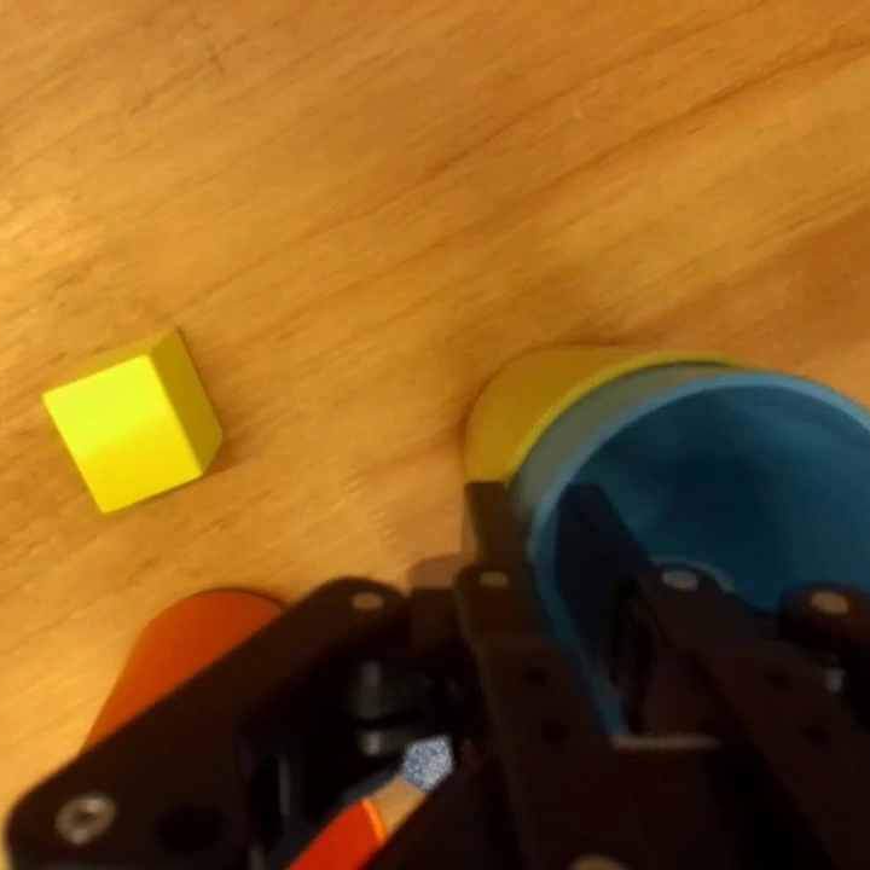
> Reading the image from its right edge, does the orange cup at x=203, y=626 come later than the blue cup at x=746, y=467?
yes
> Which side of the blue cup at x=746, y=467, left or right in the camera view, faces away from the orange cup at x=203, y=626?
right
